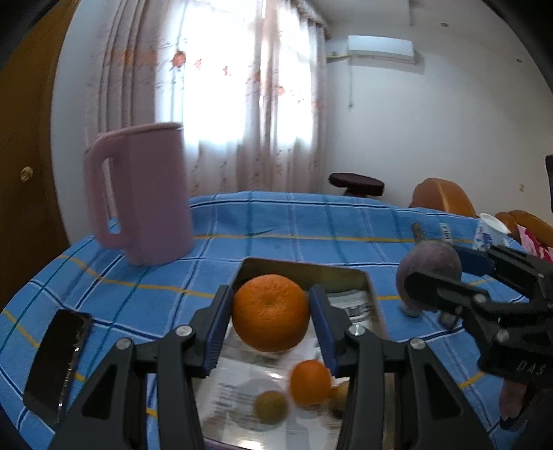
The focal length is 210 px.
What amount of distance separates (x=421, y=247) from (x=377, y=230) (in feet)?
1.006

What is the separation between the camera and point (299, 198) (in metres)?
0.426

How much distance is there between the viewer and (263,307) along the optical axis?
4.16 inches

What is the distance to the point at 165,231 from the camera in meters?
0.293

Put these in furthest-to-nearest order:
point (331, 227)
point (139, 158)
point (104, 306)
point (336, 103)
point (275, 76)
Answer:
point (336, 103)
point (275, 76)
point (331, 227)
point (139, 158)
point (104, 306)

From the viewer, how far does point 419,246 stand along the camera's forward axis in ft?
0.365

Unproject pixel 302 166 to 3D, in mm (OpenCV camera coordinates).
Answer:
(330, -712, 2043)

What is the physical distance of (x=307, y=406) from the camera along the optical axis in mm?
126

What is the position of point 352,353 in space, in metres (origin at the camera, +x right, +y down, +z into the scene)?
(0.031, 0.044, 0.067)

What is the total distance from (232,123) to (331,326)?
1.319 m

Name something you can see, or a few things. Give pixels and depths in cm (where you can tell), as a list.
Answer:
- stool [356, 182]: 191.7 cm
- black phone [57, 360]
- open metal box [304, 273]: 24.2 cm
- white mug [489, 234]
- pink jug [145, 194]: 25.6 cm
- blue checked tablecloth [294, 222]: 39.8 cm

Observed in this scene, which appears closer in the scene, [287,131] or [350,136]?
[287,131]

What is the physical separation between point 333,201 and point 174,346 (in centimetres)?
40.8

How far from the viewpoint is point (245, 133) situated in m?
1.261

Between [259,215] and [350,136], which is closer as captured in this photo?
[259,215]

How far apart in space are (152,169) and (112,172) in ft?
0.214

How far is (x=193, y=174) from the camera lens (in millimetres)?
1020

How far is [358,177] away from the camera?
2.085 metres
